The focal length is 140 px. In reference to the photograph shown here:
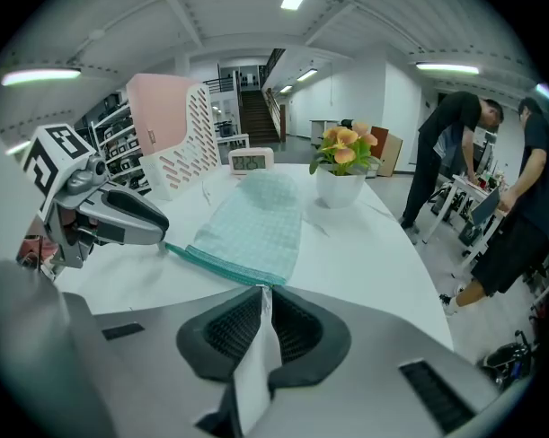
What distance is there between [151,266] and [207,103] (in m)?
0.489

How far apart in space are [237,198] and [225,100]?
501.6 cm

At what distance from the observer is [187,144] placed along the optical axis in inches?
12.42

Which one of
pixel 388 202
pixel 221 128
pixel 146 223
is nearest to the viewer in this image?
pixel 146 223

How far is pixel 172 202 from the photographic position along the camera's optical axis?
29.7 centimetres

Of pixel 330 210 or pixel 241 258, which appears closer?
pixel 241 258

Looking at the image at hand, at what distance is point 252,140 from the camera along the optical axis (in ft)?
13.227

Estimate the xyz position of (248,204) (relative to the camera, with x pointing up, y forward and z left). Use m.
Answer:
(0.023, 0.202, 0.039)

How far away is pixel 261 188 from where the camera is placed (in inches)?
8.07

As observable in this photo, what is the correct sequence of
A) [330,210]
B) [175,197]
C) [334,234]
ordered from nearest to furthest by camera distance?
[334,234]
[330,210]
[175,197]

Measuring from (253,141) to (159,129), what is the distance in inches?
178.41

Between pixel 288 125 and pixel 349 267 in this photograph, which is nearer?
pixel 349 267

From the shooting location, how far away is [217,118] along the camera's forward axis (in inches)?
137.67

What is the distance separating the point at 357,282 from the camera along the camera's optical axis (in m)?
0.133

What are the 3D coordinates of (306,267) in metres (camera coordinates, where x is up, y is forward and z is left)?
(-0.058, 0.153, -0.038)

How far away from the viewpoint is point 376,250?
16.3 cm

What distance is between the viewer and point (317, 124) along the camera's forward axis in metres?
3.305

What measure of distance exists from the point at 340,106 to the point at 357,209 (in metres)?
3.984

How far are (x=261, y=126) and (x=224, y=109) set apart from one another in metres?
1.341

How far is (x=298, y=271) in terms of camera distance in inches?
5.90

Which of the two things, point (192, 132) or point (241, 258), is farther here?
point (192, 132)

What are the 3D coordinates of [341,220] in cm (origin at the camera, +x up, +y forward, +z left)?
(-0.2, 21.7, -11.4)

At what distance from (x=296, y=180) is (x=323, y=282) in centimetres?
27.7
